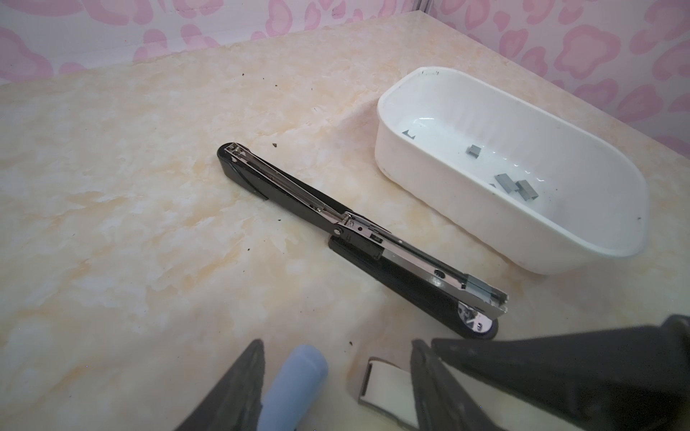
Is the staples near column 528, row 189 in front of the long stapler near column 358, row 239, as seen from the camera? No.
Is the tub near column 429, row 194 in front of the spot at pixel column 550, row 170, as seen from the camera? Yes.
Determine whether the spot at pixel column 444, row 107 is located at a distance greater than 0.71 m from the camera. No.
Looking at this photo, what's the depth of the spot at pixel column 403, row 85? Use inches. It's about 10.7 in away.
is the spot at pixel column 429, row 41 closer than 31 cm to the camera No.
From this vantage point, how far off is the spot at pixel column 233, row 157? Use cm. It's roughly 23.4 cm from the lens.
